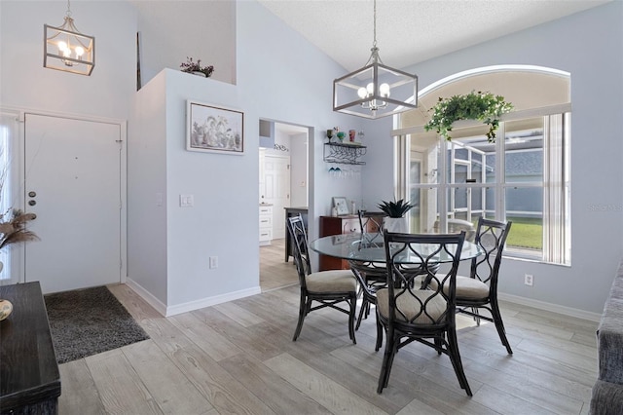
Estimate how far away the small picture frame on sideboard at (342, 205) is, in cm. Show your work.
Edges: (340, 196), (340, 215)
Actual size ≈ 27.7 cm
Size in pixels = 215 - 196 = 19 px
Focal length ≈ 320 px
Distance from the camera = focal length · actual size / size in pixels = 320 · 27.7 / 19 = 466.5 cm
